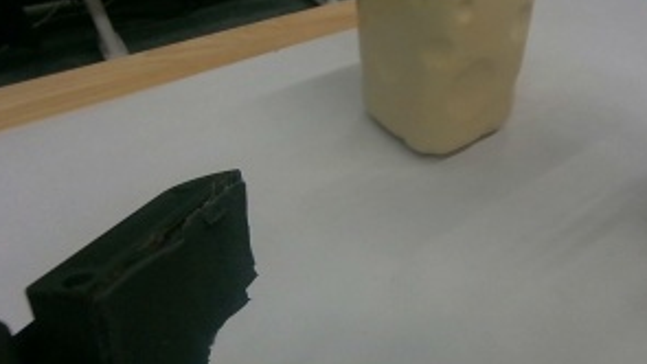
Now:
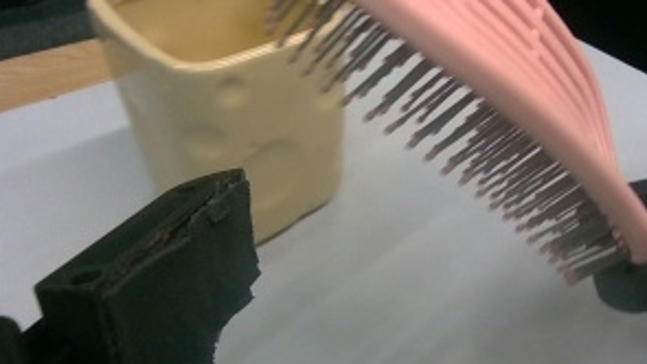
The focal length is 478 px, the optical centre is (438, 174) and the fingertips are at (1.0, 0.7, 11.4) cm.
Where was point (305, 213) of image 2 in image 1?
[484, 135]
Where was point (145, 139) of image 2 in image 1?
[370, 66]
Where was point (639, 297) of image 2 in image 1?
out of view
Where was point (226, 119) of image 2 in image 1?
[457, 33]
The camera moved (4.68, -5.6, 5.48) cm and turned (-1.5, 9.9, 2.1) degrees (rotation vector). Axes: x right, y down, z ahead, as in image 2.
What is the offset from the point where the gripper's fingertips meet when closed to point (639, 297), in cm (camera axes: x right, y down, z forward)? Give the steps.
Match in image 1: out of view, so can't triangulate
Estimated depth ≈ 15.1 cm
Right of the camera = (x - centre x) · depth / focal length = (639 - 438) · 15.1 / 478 = 6.3 cm
Down from the camera = (y - centre y) · depth / focal length = (297 - 174) · 15.1 / 478 = 3.9 cm
From the fingertips = (right, down, depth) - fingertips = (6.3, 3.9, 15.1) - (1.0, 0.7, 11.4) = (5.3, 3.2, 3.7) cm
Is that point where the fingertips would close? no
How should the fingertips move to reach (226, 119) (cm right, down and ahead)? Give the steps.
Match in image 1: (457, 33)
Lens distortion: small
Corrected for the turn = (457, 33) rotated by (1.5, -9.9, -2.1) degrees = (368, 19)
Parallax in x = 368 - 226 = 142 px
Pixels from centre = 368 - 438 = -70 px
Depth = (focal length · move right - pixels from centre · move ahead) / parallax = (478 · 4.68 - (-70) · 5.48) / 142 = (2237.04 - (-383.6)) / 142 = 2620.64 / 142 = 18.5 cm
Right of the camera = (x - centre x) · depth / focal length = (226 - 438) · 18.5 / 478 = -8.2 cm
Down from the camera = (y - centre y) · depth / focal length = (119 - 174) · 18.5 / 478 = -2.1 cm
From the fingertips = (right, down, depth) - fingertips = (-8.2, -2.1, 18.5) - (1.0, 0.7, 11.4) = (-9.2, -2.8, 7.1) cm
Is that point where the fingertips would close? no
